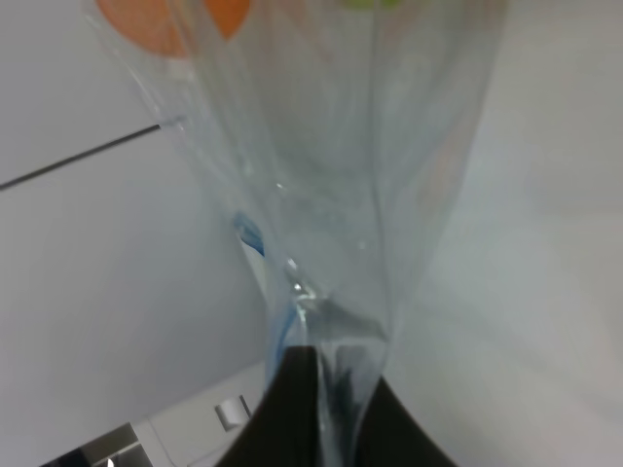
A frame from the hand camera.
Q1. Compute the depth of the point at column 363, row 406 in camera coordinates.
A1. 9.2 cm.

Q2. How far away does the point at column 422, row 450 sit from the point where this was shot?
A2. 8.0 cm.

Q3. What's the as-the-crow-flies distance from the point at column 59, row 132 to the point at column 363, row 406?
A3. 47.1 cm.

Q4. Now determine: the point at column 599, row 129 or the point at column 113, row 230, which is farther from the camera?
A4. The point at column 113, row 230.

